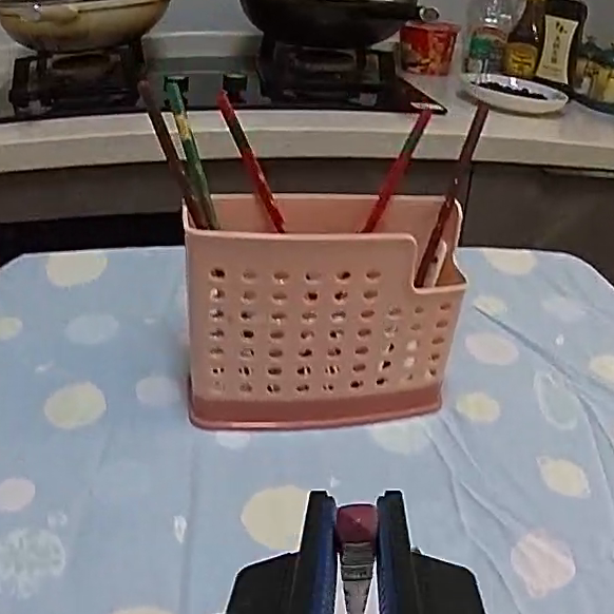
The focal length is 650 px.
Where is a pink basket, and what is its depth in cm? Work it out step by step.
Pixel: (309, 328)
Endpoints: (188, 311), (459, 311)
Span in the image = 459 − 188 = 271 px
Physical span ≈ 17.9 cm
Distance from the camera = focal length × physical span / span in the image = 650 × 17.9 / 271 = 42.9 cm
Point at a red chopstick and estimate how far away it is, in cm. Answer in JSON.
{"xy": [403, 161], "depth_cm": 42.8}
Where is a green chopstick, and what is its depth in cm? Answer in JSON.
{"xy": [197, 186], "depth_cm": 39.3}
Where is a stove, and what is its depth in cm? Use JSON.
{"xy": [286, 76], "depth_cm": 106.3}
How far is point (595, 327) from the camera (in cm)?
60.8
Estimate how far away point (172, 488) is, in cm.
38.5
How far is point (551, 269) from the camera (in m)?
0.700
